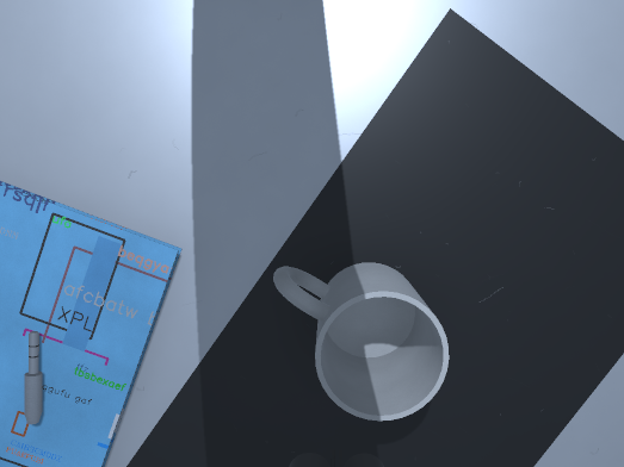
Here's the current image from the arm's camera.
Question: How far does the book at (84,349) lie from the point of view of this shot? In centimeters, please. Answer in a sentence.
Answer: The book at (84,349) appears at a camera distance of 38.7 cm.

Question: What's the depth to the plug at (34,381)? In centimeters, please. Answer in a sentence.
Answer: The image puts the plug at (34,381) at a depth of 38.0 cm.

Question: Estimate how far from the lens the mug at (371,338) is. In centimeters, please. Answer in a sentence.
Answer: From where the picture was taken, the mug at (371,338) is about 38.6 cm away.

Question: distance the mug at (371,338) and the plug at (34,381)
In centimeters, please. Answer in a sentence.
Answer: A straight line from the mug at (371,338) to the plug at (34,381) would be 23.6 cm long.

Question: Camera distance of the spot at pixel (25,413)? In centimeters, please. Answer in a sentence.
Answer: The image puts the spot at pixel (25,413) at a depth of 38.2 cm.

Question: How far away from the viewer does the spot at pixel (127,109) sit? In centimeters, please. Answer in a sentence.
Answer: Looking through the camera, the spot at pixel (127,109) is about 38.0 cm away.

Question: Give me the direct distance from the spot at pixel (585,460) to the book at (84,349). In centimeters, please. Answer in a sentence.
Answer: The Euclidean distance from the spot at pixel (585,460) to the book at (84,349) measures 37.6 cm.

